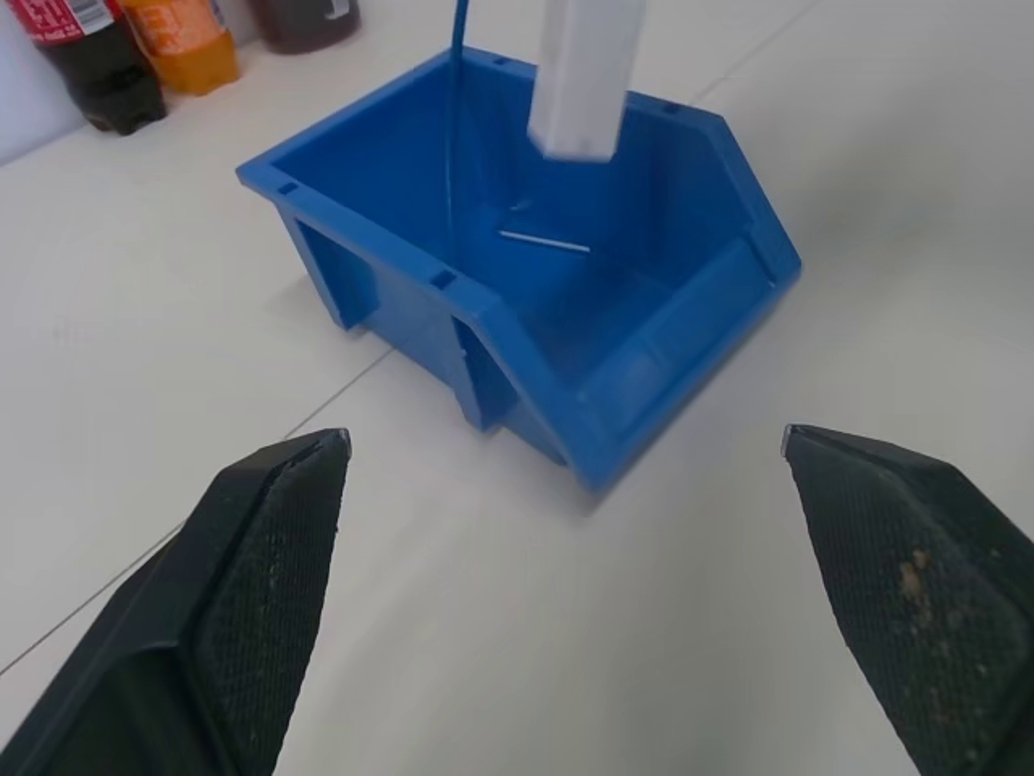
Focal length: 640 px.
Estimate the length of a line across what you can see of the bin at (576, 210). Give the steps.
Actual span ≈ 15.5 cm
Endpoints: (398, 348), (705, 111)
Apparent span = sqrt((705 - 398)^2 + (348 - 111)^2) = 388 px
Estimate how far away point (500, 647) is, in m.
0.20
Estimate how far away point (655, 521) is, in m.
0.22
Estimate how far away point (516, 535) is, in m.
0.22
